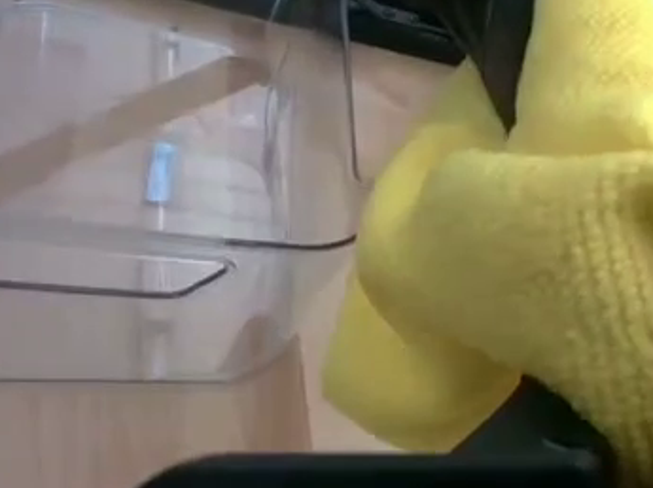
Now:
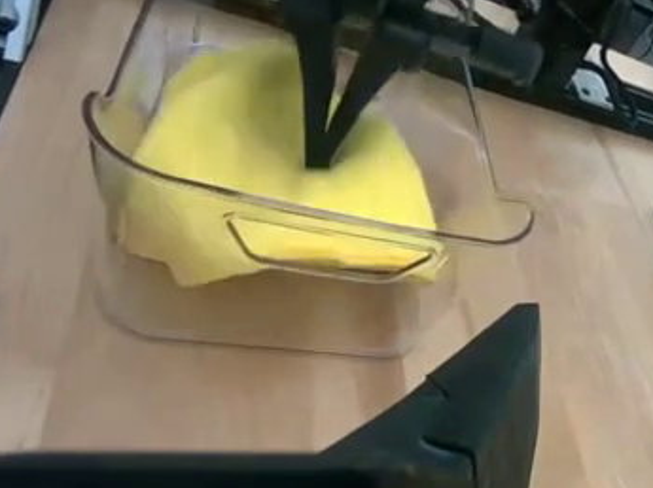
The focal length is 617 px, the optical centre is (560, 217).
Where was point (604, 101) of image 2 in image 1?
hidden
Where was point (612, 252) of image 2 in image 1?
hidden
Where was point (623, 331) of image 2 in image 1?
hidden
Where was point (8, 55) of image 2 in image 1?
out of view
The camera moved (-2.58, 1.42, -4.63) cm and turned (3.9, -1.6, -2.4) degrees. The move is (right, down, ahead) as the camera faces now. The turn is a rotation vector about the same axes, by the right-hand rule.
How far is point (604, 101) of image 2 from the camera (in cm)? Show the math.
Same point in image 1: hidden, so can't triangulate
Depth ≈ 61.3 cm
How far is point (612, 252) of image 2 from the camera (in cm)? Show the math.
Same point in image 1: hidden, so can't triangulate
Depth ≈ 47.7 cm
